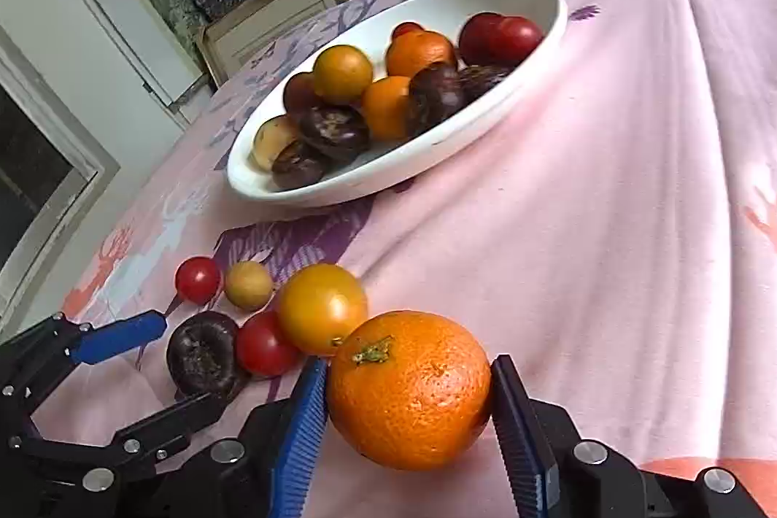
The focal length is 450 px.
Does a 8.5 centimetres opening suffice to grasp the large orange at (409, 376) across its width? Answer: yes
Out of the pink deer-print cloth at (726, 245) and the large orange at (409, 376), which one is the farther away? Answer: Farther: the pink deer-print cloth
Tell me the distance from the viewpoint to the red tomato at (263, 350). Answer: 180 millimetres from the camera.
